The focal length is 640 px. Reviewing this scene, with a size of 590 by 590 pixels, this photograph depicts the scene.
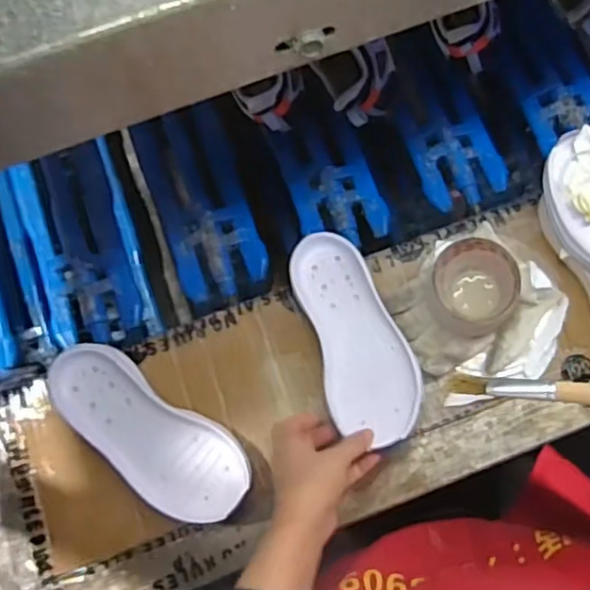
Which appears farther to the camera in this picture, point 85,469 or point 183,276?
point 183,276

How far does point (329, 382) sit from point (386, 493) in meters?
0.123

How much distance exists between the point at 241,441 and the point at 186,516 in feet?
0.265

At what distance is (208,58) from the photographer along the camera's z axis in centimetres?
34.1

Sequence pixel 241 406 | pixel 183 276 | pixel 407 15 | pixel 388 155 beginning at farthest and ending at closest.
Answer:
pixel 388 155 > pixel 183 276 > pixel 241 406 > pixel 407 15

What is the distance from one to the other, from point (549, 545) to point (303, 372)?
0.281 meters

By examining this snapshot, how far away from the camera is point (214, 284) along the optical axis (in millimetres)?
709

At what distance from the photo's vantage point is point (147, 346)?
2.170 feet

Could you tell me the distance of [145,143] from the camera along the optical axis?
0.731 metres

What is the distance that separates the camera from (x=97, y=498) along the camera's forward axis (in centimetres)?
64.4

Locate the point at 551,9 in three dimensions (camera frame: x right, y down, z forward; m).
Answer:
(0.305, -0.333, 0.701)

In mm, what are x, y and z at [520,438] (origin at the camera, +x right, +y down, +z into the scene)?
(223, 140, 582)

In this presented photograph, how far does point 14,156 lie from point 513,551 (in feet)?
1.695

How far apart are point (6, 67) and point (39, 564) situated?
0.498 metres

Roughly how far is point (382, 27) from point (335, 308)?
0.304 metres

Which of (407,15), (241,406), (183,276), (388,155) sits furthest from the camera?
(388,155)

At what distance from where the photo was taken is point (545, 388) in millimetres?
340

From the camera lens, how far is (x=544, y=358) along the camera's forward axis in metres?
0.582

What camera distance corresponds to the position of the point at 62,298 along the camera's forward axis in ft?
2.445

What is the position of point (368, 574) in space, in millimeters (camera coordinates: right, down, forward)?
(75, 261, 585)

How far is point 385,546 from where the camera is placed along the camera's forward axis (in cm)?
65.6

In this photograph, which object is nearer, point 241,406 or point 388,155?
point 241,406
